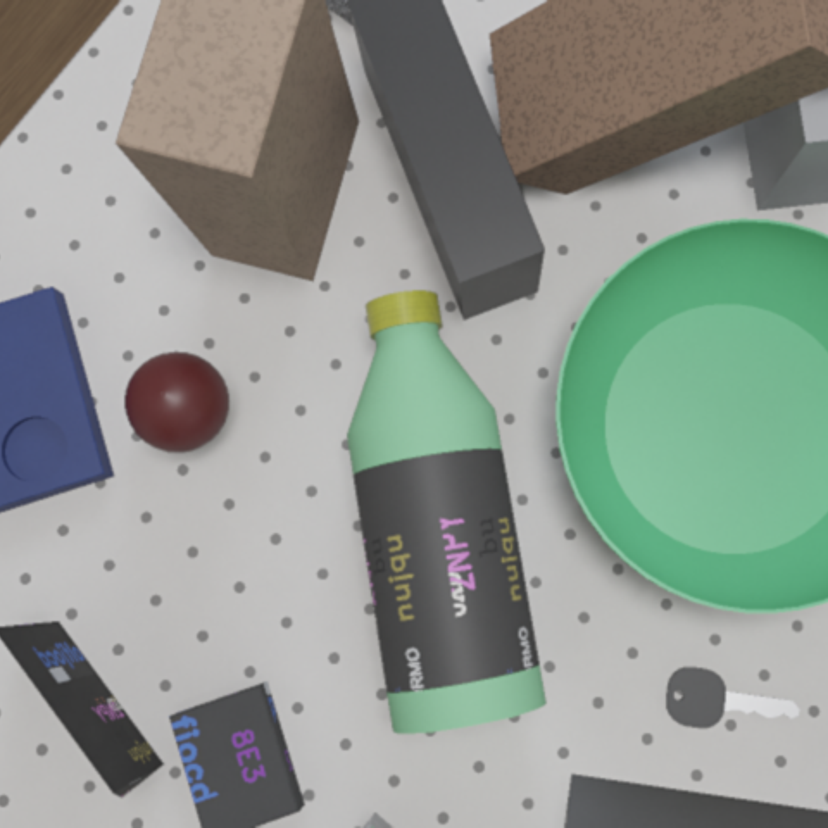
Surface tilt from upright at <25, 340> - 90°
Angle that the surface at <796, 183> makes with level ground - 90°
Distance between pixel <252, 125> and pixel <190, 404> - 13 cm
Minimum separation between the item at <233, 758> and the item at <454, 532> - 5 cm
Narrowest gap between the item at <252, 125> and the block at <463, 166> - 1 cm
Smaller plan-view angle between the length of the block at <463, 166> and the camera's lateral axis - 69°
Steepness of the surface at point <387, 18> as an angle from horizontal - 0°
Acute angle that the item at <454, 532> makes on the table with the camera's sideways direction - 81°
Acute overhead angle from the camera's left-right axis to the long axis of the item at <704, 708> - 9°
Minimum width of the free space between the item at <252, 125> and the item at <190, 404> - 5 cm
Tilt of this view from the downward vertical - 9°
